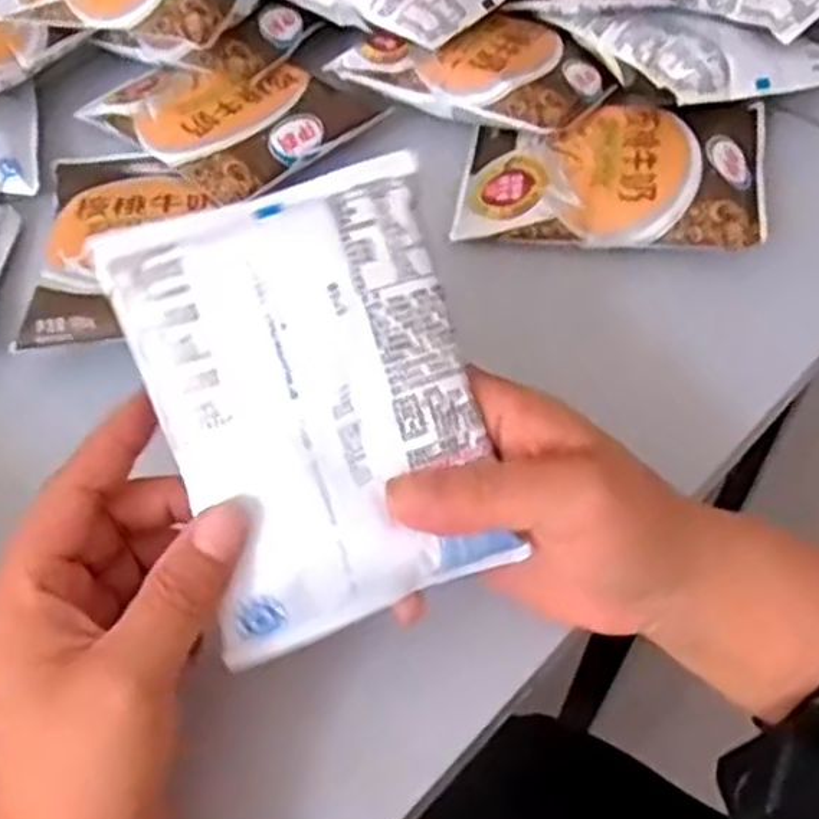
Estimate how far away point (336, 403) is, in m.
0.287
